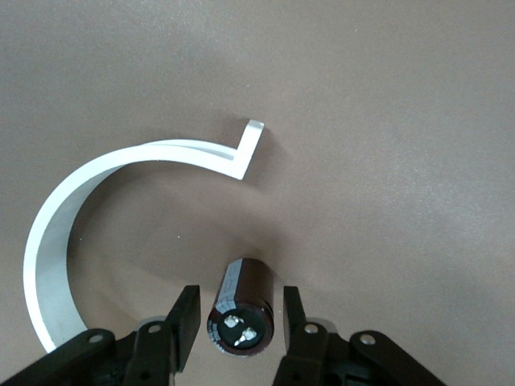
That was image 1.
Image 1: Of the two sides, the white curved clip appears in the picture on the left.
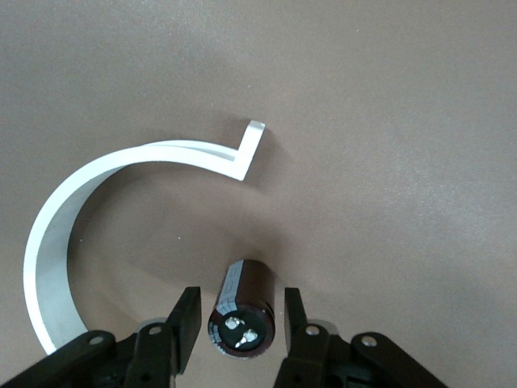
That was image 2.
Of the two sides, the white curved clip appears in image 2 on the left.
